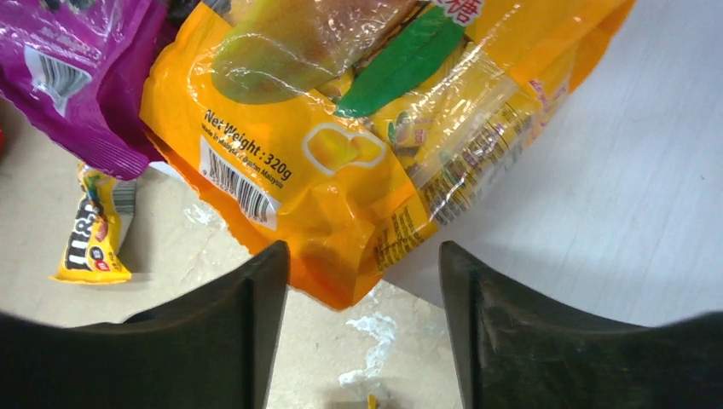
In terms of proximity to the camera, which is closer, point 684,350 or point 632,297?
point 684,350

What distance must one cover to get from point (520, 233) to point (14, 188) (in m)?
0.417

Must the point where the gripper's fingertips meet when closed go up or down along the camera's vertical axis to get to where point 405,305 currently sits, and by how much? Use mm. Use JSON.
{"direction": "down", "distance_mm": 46}

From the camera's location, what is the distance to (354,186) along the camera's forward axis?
13.2cm

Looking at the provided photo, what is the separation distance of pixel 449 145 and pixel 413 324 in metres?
0.147

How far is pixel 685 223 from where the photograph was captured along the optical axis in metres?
0.156

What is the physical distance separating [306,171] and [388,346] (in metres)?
0.148

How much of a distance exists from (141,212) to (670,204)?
0.339 meters

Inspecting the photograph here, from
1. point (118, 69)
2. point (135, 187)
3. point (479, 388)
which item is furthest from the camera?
point (135, 187)

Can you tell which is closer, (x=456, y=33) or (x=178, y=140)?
(x=456, y=33)

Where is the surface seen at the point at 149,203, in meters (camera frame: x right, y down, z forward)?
(-0.174, -0.006, 0.293)

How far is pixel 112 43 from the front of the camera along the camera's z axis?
14.8cm

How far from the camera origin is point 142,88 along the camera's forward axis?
0.513ft

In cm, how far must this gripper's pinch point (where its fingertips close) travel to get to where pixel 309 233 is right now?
2.3

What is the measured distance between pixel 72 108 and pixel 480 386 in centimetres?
19.9

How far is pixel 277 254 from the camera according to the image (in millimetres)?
130

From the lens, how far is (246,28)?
0.442 feet

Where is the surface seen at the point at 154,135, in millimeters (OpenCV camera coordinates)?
(-98, -35, 168)

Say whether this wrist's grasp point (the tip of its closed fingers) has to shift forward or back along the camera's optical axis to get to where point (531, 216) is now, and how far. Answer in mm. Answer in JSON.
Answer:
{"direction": "forward", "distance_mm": 20}

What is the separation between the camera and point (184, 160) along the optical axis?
167 mm

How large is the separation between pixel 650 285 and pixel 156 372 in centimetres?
18.2

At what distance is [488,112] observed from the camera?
0.120 meters

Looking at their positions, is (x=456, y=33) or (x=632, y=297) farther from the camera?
(x=632, y=297)

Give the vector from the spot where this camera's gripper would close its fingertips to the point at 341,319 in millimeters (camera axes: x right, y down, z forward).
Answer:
(-16, 58, 97)

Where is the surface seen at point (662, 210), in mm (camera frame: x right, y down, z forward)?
(127, 0, 159)

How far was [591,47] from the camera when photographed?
128 millimetres

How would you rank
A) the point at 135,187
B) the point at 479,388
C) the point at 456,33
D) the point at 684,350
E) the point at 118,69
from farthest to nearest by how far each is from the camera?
the point at 135,187
the point at 118,69
the point at 456,33
the point at 479,388
the point at 684,350
